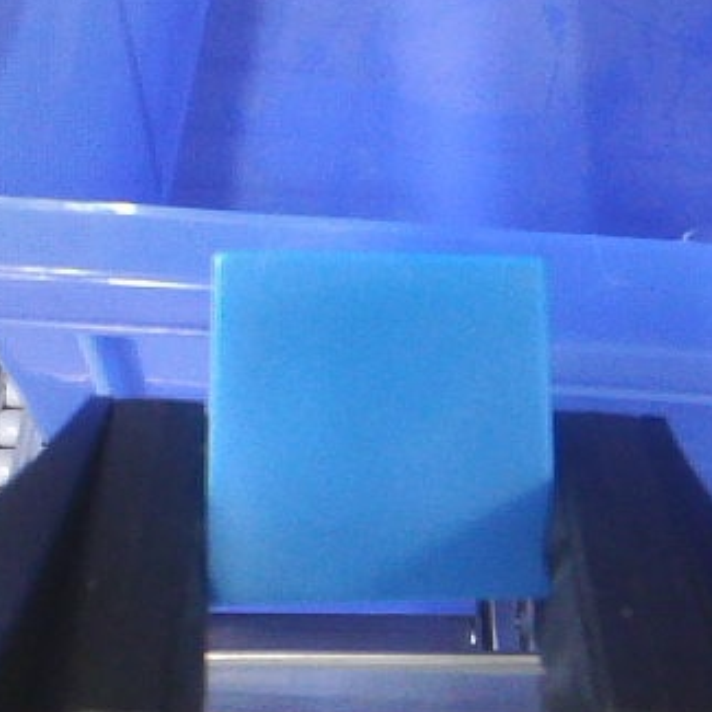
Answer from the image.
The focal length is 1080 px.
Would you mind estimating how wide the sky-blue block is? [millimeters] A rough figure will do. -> 33
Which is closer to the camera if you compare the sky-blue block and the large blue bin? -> sky-blue block
